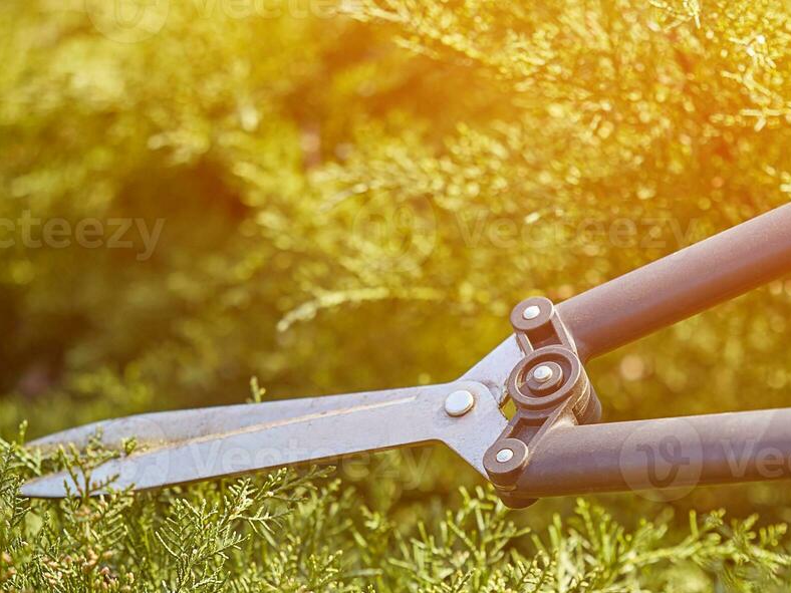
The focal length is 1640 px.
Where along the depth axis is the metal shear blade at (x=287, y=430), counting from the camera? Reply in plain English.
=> Roughly 83.3 centimetres from the viewpoint.
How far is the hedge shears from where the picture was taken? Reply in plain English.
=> Maybe 79.7 centimetres.
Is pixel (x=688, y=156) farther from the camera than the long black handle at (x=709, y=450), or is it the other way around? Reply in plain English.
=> My answer is pixel (x=688, y=156).
